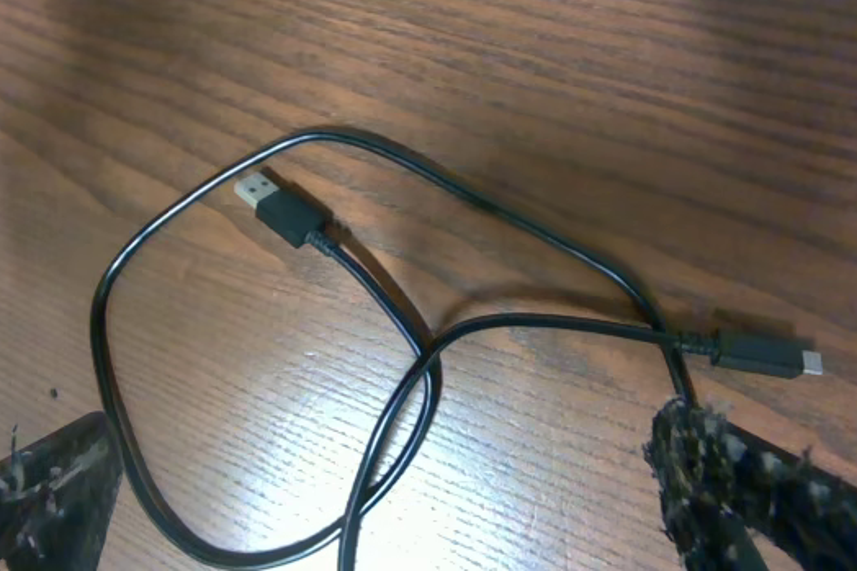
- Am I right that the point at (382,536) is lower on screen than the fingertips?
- yes
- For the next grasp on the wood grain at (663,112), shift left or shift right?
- right
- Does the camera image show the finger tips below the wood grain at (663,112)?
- yes
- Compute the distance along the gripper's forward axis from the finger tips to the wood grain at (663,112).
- 99 millimeters
